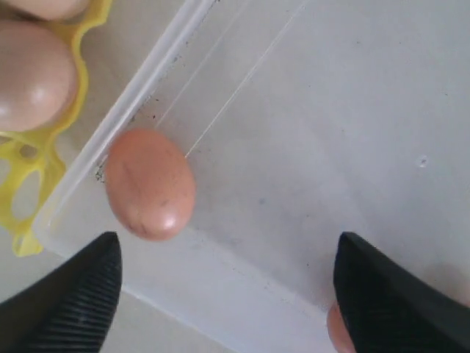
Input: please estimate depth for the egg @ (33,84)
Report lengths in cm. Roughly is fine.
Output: Around 13 centimetres.
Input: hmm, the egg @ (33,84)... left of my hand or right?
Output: Left.
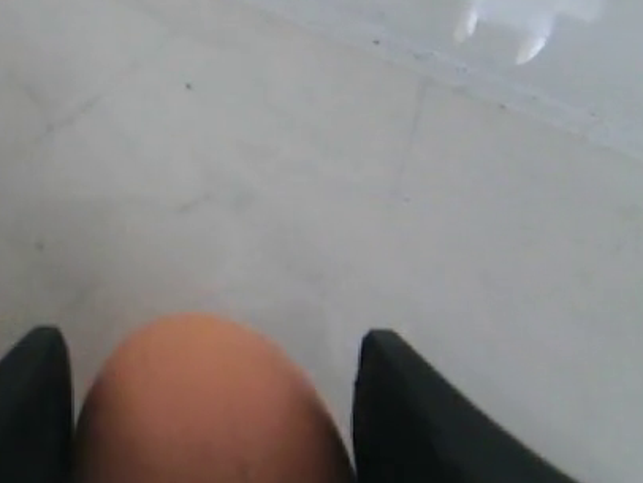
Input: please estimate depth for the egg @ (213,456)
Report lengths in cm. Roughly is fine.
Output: Around 10 centimetres.
